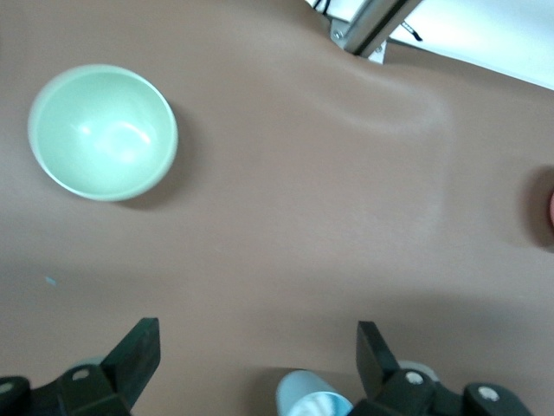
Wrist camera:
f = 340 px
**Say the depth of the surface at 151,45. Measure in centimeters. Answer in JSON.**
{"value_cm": 39.4}

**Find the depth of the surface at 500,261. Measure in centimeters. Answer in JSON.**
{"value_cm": 47.5}

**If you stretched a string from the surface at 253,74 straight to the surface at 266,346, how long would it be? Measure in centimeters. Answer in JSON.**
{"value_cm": 33.4}

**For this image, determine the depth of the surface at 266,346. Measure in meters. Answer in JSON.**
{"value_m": 0.405}

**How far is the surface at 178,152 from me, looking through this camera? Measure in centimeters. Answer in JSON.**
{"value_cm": 39.4}

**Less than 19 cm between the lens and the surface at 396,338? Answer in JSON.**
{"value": false}

